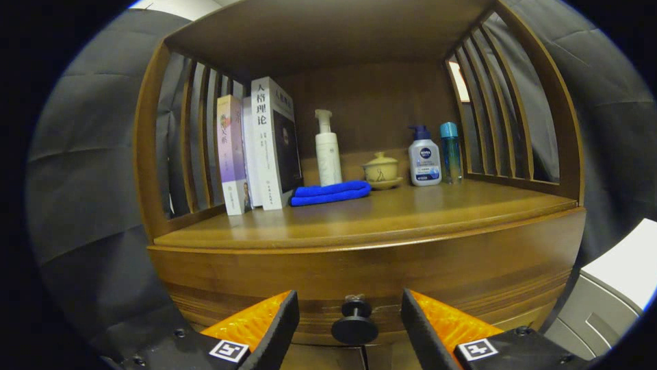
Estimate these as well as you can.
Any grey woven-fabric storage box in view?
no
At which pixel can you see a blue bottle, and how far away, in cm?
x=450, y=144, 40 cm
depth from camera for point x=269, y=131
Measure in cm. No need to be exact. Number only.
35
